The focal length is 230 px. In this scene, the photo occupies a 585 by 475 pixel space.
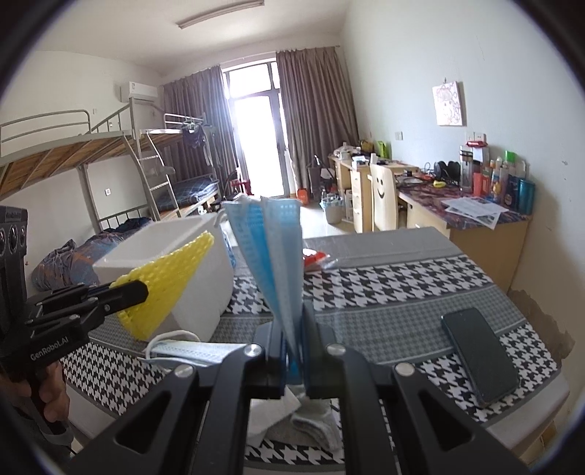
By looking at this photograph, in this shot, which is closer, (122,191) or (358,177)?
(358,177)

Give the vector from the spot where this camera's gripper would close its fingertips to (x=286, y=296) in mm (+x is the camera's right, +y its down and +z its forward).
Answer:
(-4, -18, -44)

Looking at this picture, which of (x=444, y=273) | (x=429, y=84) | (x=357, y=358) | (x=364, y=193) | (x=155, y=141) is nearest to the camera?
(x=357, y=358)

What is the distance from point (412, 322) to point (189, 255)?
0.310m

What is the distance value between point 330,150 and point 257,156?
1.270m

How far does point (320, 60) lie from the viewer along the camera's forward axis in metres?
2.760

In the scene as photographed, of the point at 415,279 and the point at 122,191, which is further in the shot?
the point at 122,191

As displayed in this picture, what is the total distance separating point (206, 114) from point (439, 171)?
145.45 inches

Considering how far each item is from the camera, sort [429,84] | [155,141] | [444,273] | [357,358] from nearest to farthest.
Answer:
[357,358]
[444,273]
[429,84]
[155,141]

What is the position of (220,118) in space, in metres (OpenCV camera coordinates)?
(-1.233, -2.228, 3.223)

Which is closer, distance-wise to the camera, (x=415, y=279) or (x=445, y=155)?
(x=415, y=279)

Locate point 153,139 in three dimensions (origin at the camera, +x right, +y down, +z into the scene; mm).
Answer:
(-1677, -1322, 2073)

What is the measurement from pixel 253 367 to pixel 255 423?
16.4 cm

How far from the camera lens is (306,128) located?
130.99 inches

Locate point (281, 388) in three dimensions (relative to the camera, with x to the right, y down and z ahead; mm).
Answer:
(-4, 46, 64)

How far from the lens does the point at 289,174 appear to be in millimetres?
3848

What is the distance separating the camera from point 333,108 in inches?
124.63

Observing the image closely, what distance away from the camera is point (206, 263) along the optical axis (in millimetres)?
319

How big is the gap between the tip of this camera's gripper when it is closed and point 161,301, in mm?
111

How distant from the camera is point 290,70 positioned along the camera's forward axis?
9.401 feet

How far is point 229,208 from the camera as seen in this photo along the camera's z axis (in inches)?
3.55

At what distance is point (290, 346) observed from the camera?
3.33 inches

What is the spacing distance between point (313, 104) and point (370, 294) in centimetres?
372.1

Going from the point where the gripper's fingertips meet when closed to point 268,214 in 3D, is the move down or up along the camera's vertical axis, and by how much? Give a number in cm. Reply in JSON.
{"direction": "up", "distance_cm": 5.0}

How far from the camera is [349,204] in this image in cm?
256.9

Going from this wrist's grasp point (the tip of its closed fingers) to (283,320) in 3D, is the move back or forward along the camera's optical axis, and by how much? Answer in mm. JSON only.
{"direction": "back", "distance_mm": 44}

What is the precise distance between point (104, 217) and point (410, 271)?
3.069 m
